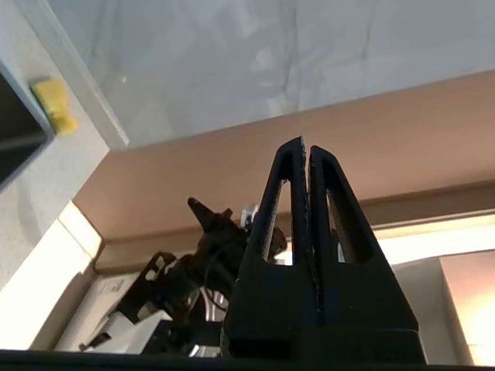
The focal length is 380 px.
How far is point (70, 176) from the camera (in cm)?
70.6
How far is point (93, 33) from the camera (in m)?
0.69
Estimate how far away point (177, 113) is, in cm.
76.2
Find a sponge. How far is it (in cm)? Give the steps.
Pixel: (54, 106)
Edge pixels: (44, 80), (73, 132)
Apparent size = sqrt((73 - 44)^2 + (132 - 80)^2) = 60 px
Actual size: about 10.5 cm
Depth = focal length * actual size / apparent size = 380 * 10.5 / 60 = 66.5 cm
